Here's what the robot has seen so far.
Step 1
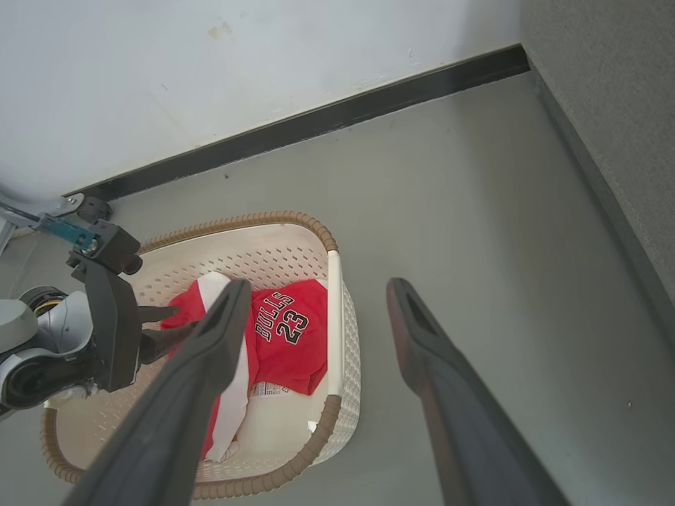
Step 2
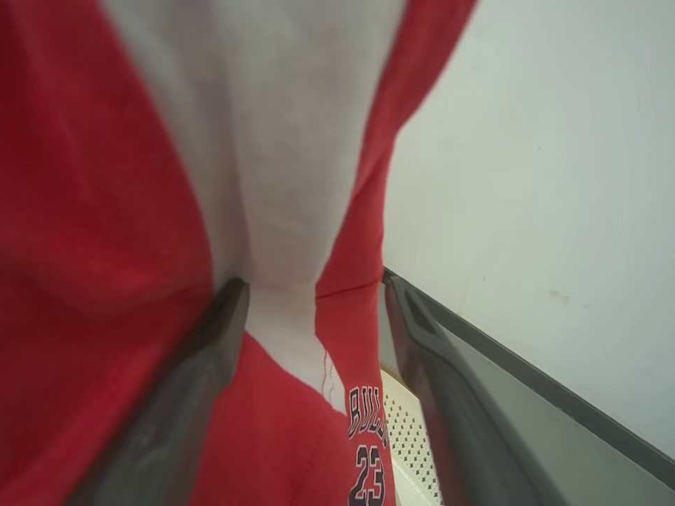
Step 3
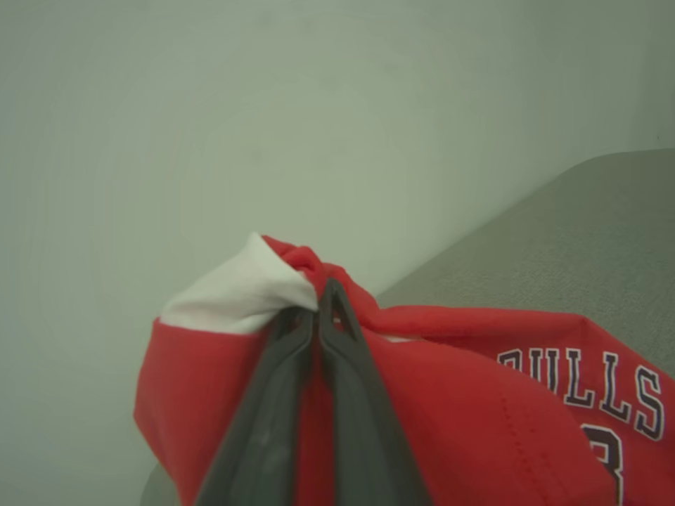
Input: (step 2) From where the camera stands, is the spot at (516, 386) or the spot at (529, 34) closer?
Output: spot at (529, 34)
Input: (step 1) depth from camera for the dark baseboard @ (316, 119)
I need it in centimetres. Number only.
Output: 58.4
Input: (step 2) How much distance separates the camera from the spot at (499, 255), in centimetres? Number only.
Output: 65.7
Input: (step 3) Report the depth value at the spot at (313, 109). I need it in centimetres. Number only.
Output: 42.8
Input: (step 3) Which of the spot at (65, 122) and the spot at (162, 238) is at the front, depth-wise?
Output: spot at (65, 122)
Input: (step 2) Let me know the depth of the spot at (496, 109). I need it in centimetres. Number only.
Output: 59.8
